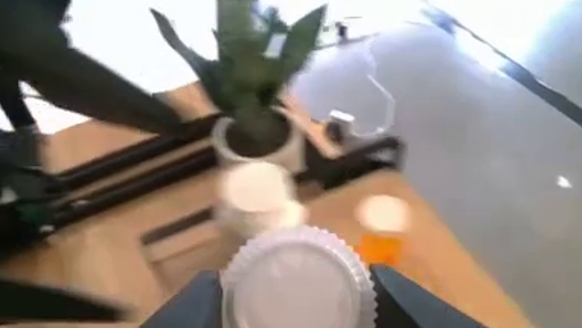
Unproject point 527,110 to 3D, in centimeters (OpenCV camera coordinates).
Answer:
(86.0, -19.1, 191.0)

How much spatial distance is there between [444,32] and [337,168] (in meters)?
2.078

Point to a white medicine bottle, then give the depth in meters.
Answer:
(294,304), 0.094 meters

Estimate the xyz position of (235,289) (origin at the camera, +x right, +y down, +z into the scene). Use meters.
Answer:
(-0.011, 0.025, 0.095)

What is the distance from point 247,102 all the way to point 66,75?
1.042ft

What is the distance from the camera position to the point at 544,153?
1.758m

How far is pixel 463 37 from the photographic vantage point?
2.264 meters

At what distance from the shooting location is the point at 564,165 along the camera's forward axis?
1713 millimetres

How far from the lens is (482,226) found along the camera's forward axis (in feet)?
5.100

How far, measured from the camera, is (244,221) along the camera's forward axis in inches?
10.83

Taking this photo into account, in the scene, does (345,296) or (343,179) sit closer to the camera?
(345,296)

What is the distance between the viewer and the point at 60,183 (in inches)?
23.03

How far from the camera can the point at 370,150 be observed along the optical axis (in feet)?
1.325

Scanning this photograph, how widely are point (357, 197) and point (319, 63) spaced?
187.6 centimetres

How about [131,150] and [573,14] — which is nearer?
[131,150]

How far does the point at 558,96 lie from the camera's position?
6.403ft

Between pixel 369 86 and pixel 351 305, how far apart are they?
2.031m
